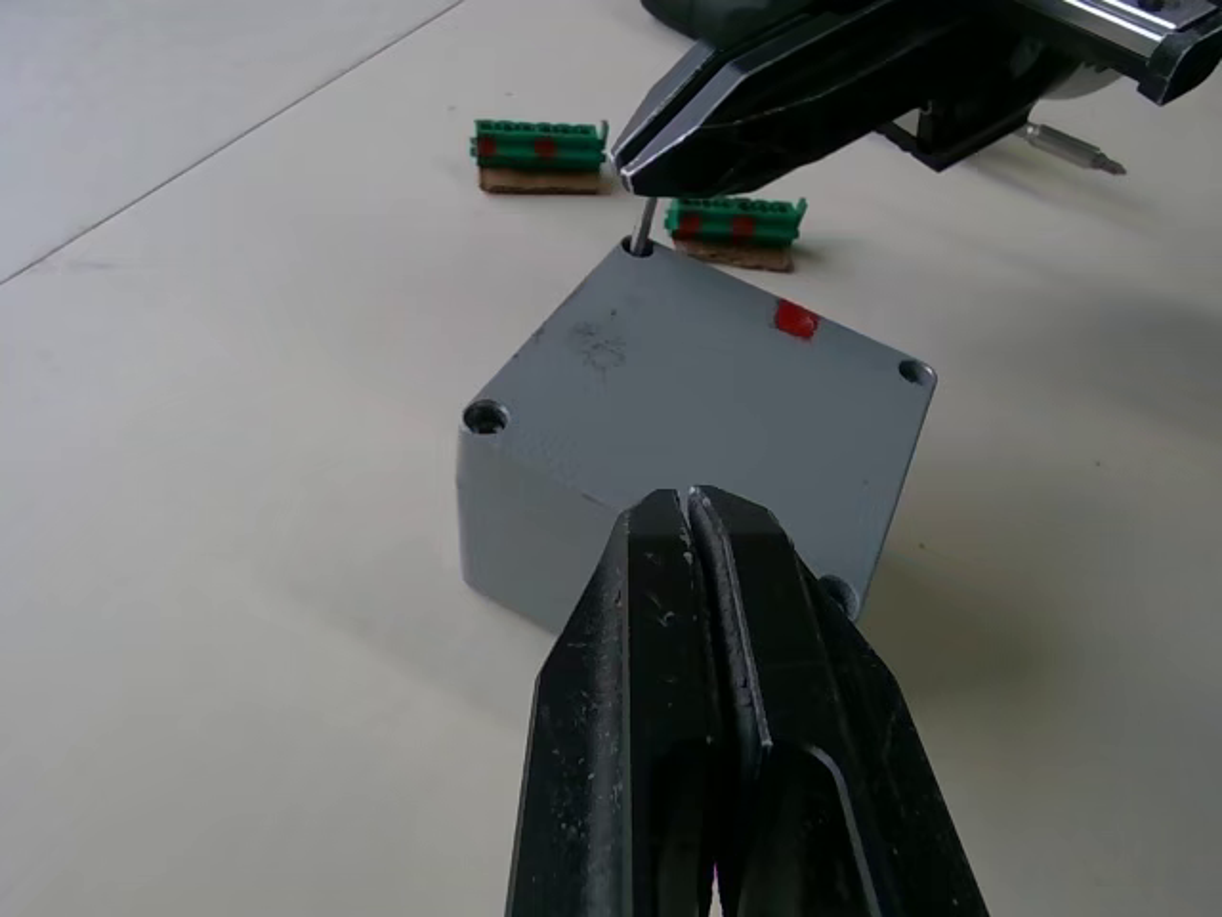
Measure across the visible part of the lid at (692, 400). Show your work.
Real span ≈ 7.5 cm
Opposite edges: (528, 343), (904, 475)
Span in pixels = √((904 - 528)² + (475 - 343)²) = 398 px
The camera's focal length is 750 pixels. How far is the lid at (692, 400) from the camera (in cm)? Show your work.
Depth = focal length × real span / span in pixels = 750 × 7.5 / 398 = 14.1 cm
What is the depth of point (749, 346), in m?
0.153
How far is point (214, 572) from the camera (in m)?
0.156
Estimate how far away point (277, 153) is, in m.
0.246
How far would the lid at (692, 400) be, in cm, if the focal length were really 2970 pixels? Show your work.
Depth = focal length × real span / span in pixels = 2970 × 7.5 / 398 = 56.0 cm
